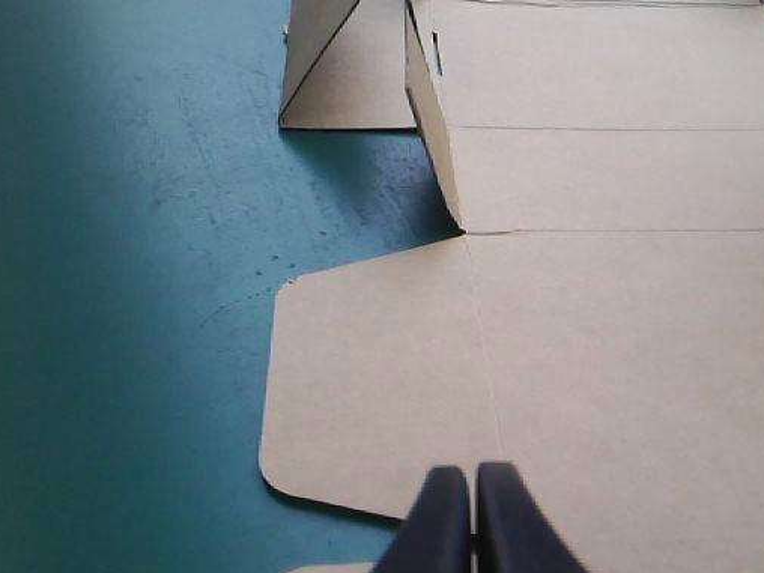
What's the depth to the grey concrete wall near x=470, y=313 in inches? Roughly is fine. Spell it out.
No grey concrete wall in view

